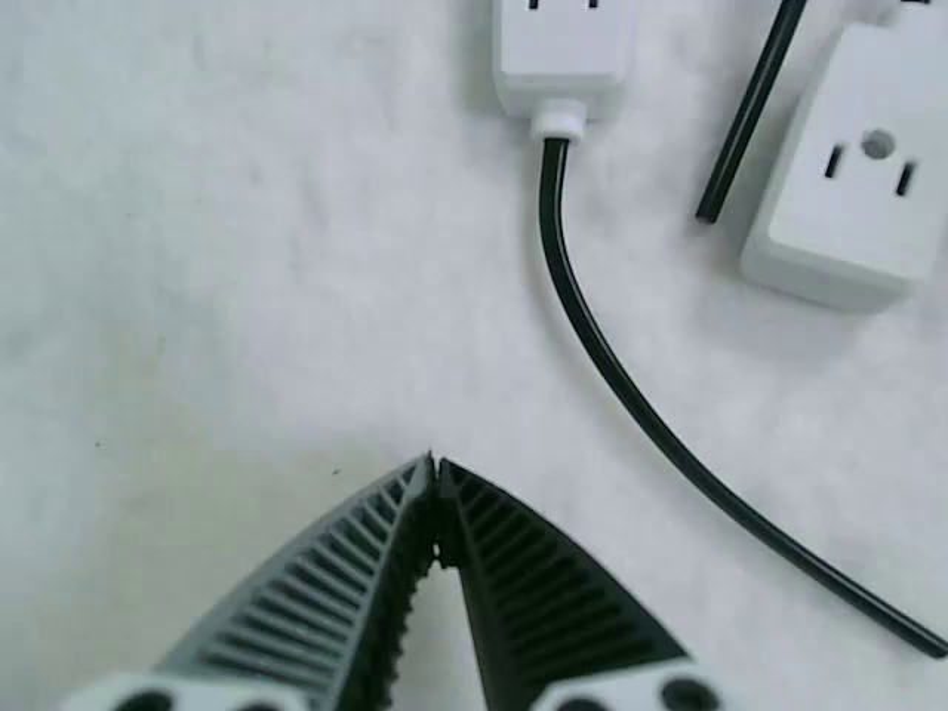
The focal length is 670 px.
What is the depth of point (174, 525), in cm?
15.2
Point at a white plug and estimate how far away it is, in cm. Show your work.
Location: (560, 51)
Edges: (493, 70), (625, 70)
Size in the image = 625 - 493 = 132 px
Physical size ≈ 2.7 cm
Distance = focal length * physical size / size in the image = 670 * 2.7 / 132 = 13.7 cm
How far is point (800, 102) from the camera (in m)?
0.129
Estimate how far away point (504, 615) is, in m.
0.090
